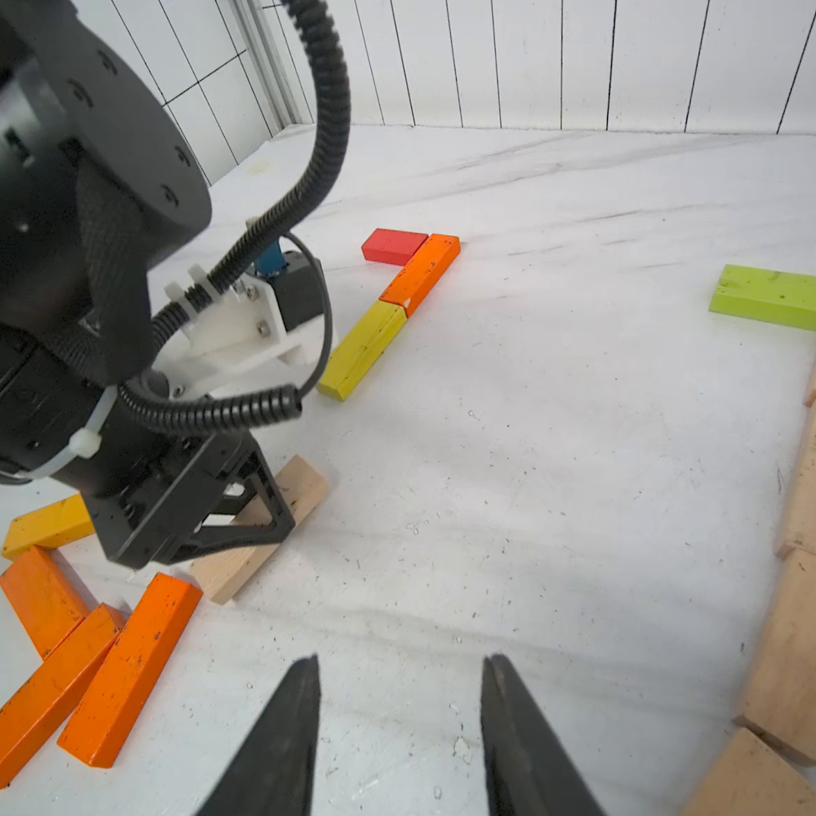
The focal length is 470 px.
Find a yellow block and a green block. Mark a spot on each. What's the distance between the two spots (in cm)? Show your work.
Yellow block: pixel (378, 327), depth: about 36.8 cm
Green block: pixel (785, 299), depth: about 28.4 cm
Gap across the image: about 25.2 cm
Depth gap = 36.8 - 28.4 = 8.4 cm
Distance = sqrt(gap across the image^2 + depth gap^2) = sqrt(25.2^2 + 8.4^2) = 26.6 cm
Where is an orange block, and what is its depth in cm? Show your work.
Pixel: (101, 723)
Edges: (107, 657), (155, 683)
Span in the image = sqrt((155 - 107)^2 + (683 - 657)^2) = 55 px
Real span: about 3.1 cm
Distance = focal length * real span / span in the image = 470 * 3.1 / 55 = 26.5 cm
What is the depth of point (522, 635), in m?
0.227
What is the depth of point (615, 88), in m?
0.473
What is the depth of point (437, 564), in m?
0.258
